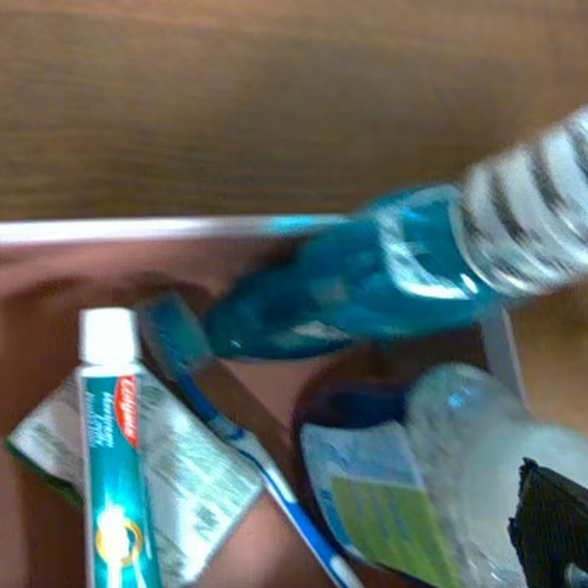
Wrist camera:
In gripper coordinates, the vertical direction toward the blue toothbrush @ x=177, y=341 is down.
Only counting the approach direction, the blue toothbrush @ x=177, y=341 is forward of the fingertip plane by 5.4in.
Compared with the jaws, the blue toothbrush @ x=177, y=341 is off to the left.
